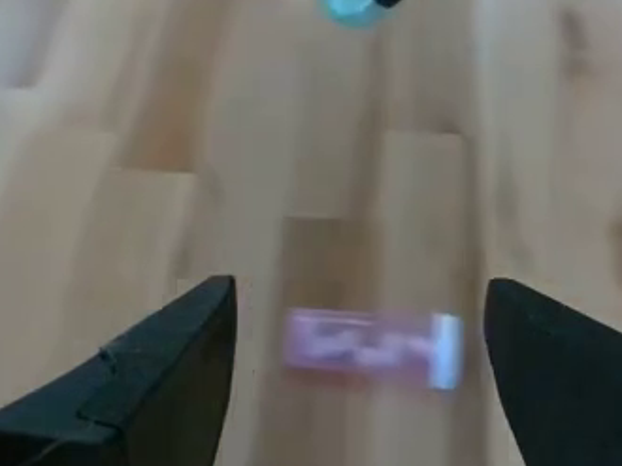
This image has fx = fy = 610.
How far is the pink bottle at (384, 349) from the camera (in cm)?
24.1
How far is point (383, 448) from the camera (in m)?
0.225
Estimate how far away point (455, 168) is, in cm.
28.1
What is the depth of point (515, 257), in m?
0.260
